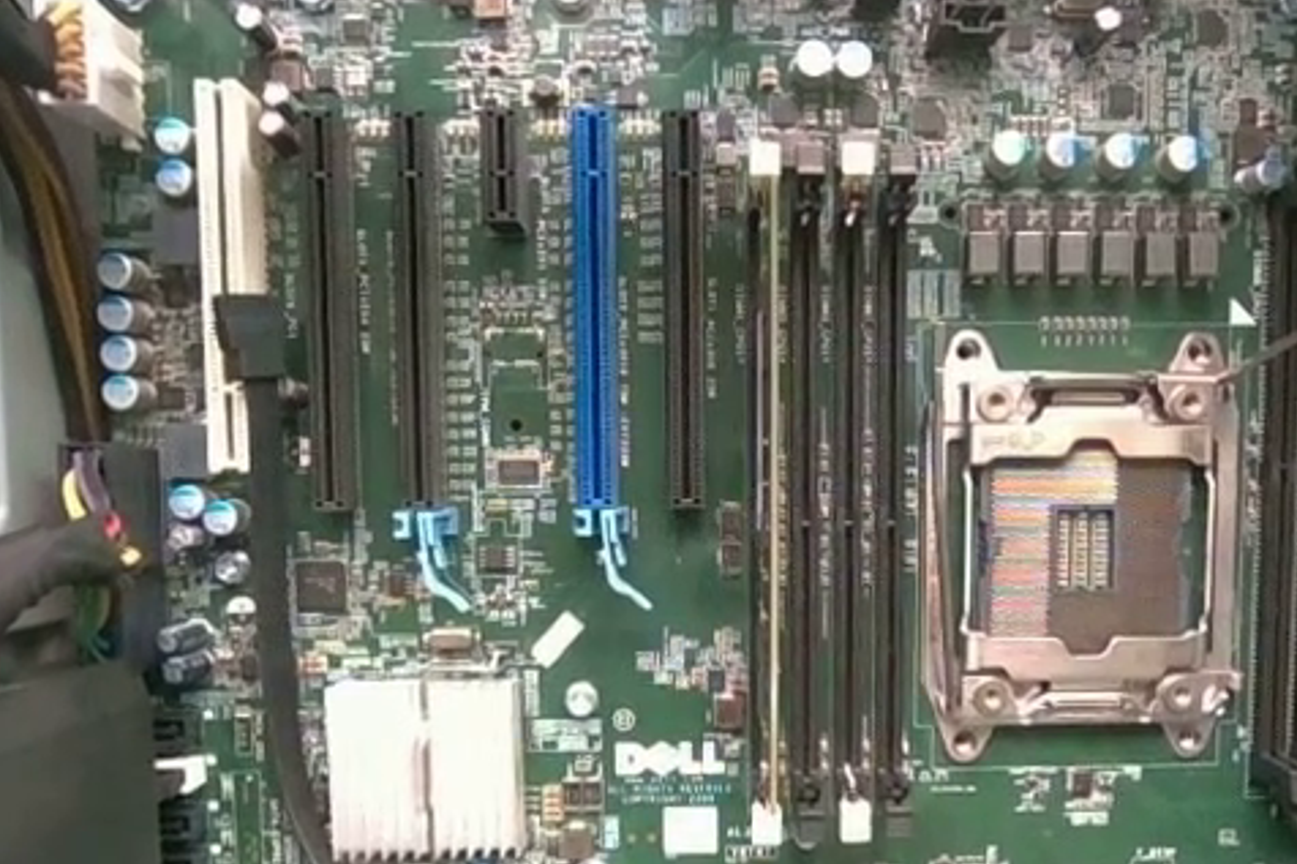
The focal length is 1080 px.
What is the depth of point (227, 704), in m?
0.258
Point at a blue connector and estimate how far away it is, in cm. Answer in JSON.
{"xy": [600, 516], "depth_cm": 24.2}
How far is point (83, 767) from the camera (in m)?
0.208
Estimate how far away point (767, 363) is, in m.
0.250
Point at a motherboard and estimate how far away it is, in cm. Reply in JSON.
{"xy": [805, 489], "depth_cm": 25.5}
